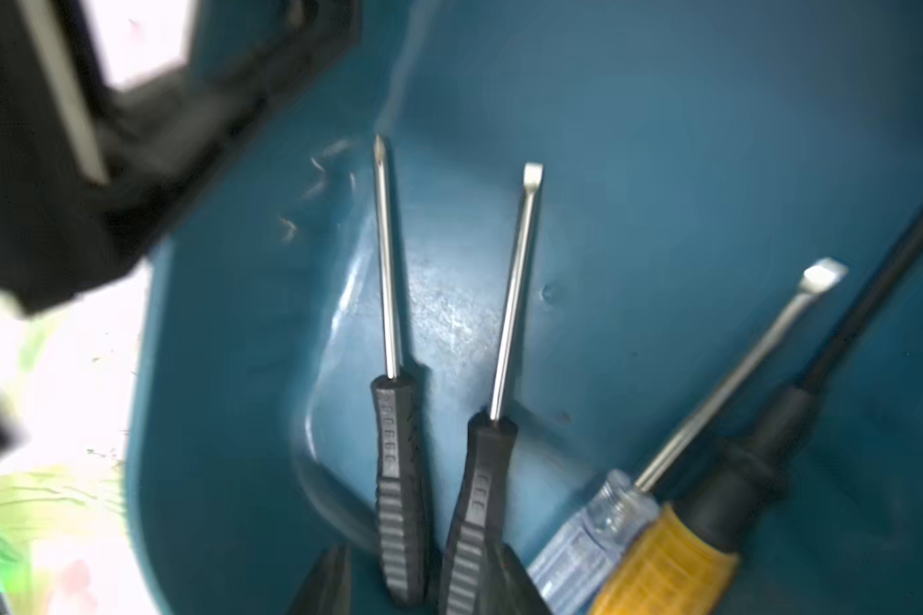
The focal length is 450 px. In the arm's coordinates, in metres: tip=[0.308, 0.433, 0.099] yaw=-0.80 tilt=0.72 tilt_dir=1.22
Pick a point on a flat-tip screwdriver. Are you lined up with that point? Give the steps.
Flat-tip screwdriver: at (475, 499)
Spot straight below the gripper: (462, 522)
Offset right in the image ≈ 0.005 m
Offset up in the image ≈ 0.006 m
Image right, in the arm's axes = (cos(yaw), sin(yaw)) = (cos(-0.80), sin(-0.80)) = (0.697, -0.717)
Image up, in the arm's axes = (-sin(yaw), cos(yaw)) = (0.717, 0.697)
Move = offset right * image right + offset up * image up = 0.005 * (0.697, -0.717) + 0.006 * (0.717, 0.697) = (0.008, 0.001) m
Goal = tip + move = (0.308, 0.433) + (0.008, 0.001) = (0.316, 0.434) m
Length of the move = sqrt(0.008^2 + 0.001^2) = 0.008 m
Lined up (within 0.02 m)? 0.008 < 0.02, so yes
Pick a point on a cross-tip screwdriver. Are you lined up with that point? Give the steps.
Cross-tip screwdriver: at (399, 477)
Spot straight below the gripper: (462, 522)
Offset right in the image ≈ -0.019 m
Offset up in the image ≈ 0.012 m
Image right, in the arm's axes = (cos(yaw), sin(yaw)) = (cos(-0.80), sin(-0.80)) = (0.697, -0.717)
Image up, in the arm's axes = (-sin(yaw), cos(yaw)) = (0.717, 0.697)
Move = offset right * image right + offset up * image up = -0.019 * (0.697, -0.717) + 0.012 * (0.717, 0.697) = (-0.005, 0.022) m
Goal = tip + move = (0.308, 0.433) + (-0.005, 0.022) = (0.303, 0.455) m
Length of the move = sqrt((-0.005)^2 + 0.022^2) = 0.023 m
Lined up (within 0.02 m)? 0.023 >= 0.02, so no
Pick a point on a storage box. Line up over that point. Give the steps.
Storage box: at (674, 100)
Spot straight below the gripper: (462, 522)
Offset right in the image ≈ 0.062 m
Offset up in the image ≈ 0.104 m
Image right, in the arm's axes = (cos(yaw), sin(yaw)) = (cos(-0.80), sin(-0.80)) = (0.697, -0.717)
Image up, in the arm's axes = (-sin(yaw), cos(yaw)) = (0.717, 0.697)
Move = offset right * image right + offset up * image up = 0.062 * (0.697, -0.717) + 0.104 * (0.717, 0.697) = (0.118, 0.028) m
Goal = tip + move = (0.308, 0.433) + (0.118, 0.028) = (0.426, 0.461) m
Length of the move = sqrt(0.118^2 + 0.028^2) = 0.121 m
Lined up already (within 0.02 m)? 0.121 >= 0.02, so no
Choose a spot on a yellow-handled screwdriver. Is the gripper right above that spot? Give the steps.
Yellow-handled screwdriver: at (668, 580)
Spot straight below the gripper: (462, 522)
Offset right in the image ≈ 0.055 m
Offset up in the image ≈ -0.009 m
Image right, in the arm's axes = (cos(yaw), sin(yaw)) = (cos(-0.80), sin(-0.80)) = (0.697, -0.717)
Image up, in the arm's axes = (-sin(yaw), cos(yaw)) = (0.717, 0.697)
Move = offset right * image right + offset up * image up = 0.055 * (0.697, -0.717) + (-0.009) * (0.717, 0.697) = (0.032, -0.046) m
Goal = tip + move = (0.308, 0.433) + (0.032, -0.046) = (0.340, 0.387) m
Length of the move = sqrt(0.032^2 + (-0.046)^2) = 0.056 m
Lined up (within 0.02 m)? 0.056 >= 0.02, so no
